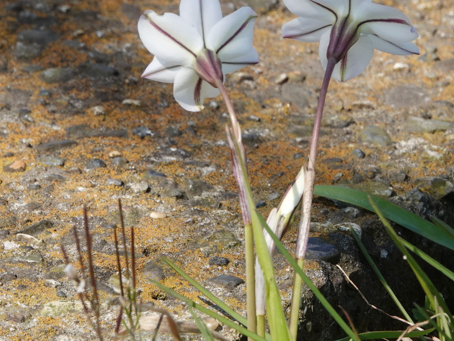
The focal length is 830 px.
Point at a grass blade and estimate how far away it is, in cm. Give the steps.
Pixel: (380, 276)
Edges: (350, 228), (411, 322)
Size in the image = √((411 − 350)² + (322 − 228)²) = 112 px
Real size ≈ 3.0 cm
Depth = focal length × real size / size in the image = 830 × 3.0 / 112 = 22.2 cm
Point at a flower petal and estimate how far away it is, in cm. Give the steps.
Pixel: (169, 38)
Edges: (139, 19), (196, 54)
Size in the image = √((196 − 139)² + (54 − 19)²) = 67 px
Real size ≈ 1.6 cm
Depth = focal length × real size / size in the image = 830 × 1.6 / 67 = 19.8 cm
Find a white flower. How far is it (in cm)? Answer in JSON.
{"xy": [346, 21], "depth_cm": 20.0}
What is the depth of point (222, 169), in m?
0.32
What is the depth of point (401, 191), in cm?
30.7
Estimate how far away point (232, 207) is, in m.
0.29
